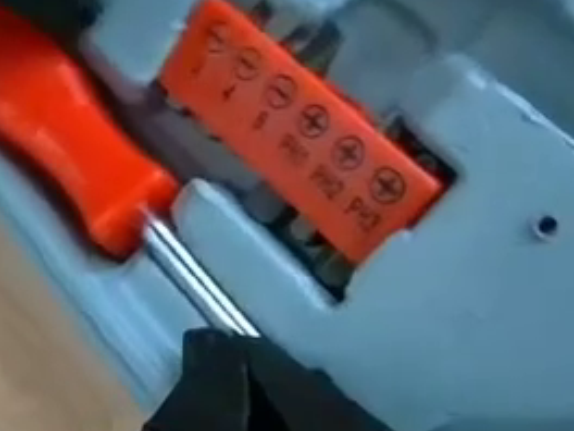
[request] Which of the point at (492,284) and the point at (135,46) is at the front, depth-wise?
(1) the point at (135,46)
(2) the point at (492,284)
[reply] 2
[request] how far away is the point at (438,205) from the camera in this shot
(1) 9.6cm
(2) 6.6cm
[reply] 1
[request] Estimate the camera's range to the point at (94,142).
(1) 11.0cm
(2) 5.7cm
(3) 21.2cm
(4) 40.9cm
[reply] 1
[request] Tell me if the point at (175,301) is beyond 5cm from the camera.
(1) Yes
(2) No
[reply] 1
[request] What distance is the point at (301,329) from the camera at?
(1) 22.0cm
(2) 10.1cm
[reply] 2
